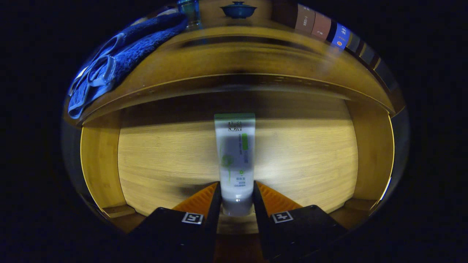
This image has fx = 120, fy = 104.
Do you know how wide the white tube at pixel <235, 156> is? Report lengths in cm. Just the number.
3.0
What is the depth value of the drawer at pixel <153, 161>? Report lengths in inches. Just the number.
4.8
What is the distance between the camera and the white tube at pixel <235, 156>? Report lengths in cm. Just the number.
10.3
